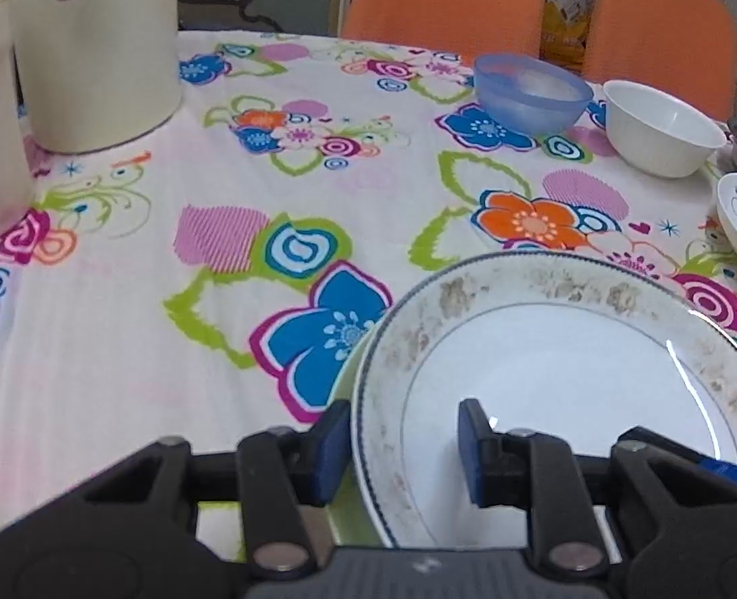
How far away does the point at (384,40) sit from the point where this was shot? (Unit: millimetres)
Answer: The depth is 854 mm.
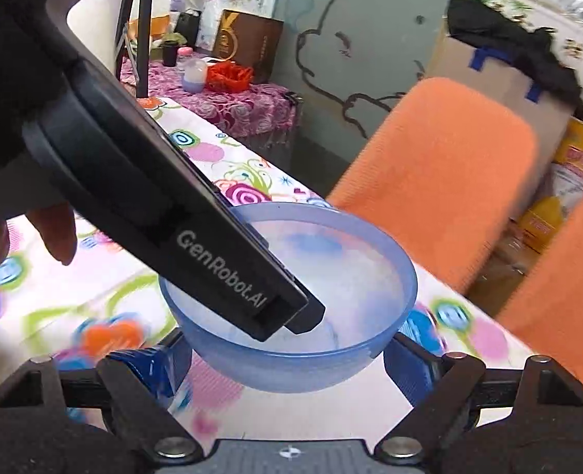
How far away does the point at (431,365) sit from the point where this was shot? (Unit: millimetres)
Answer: The depth is 99 mm.
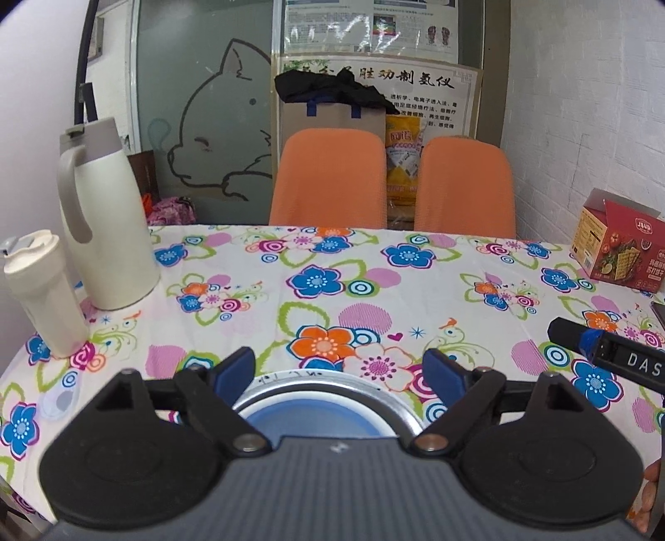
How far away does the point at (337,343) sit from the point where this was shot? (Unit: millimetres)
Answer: The depth is 332 mm.
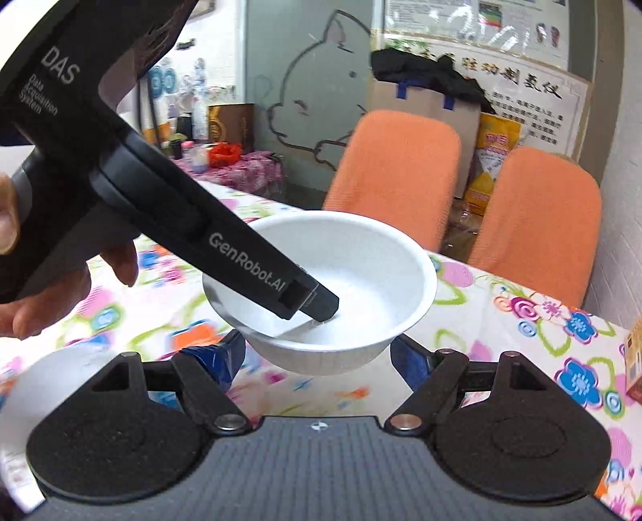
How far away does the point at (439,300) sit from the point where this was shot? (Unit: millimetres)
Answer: The depth is 347 mm.
